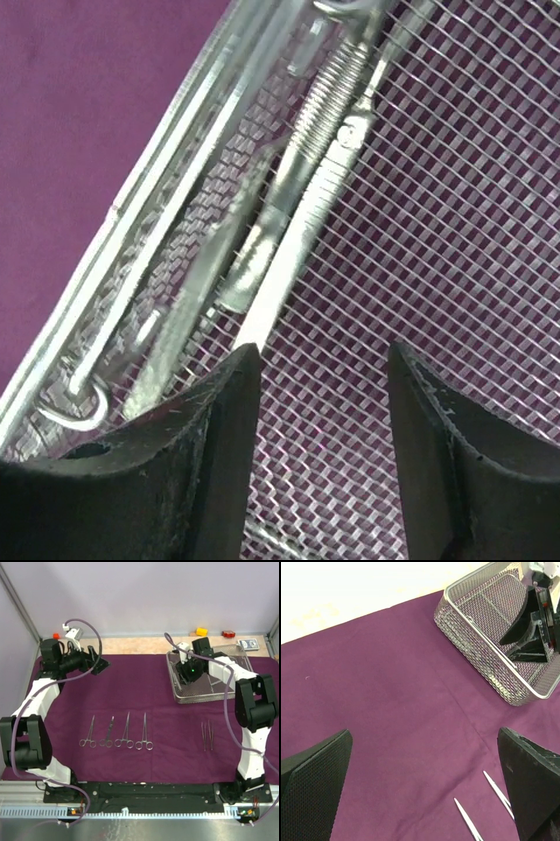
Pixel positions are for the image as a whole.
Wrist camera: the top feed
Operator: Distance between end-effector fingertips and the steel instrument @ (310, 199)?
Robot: Approximately 0.047 m.
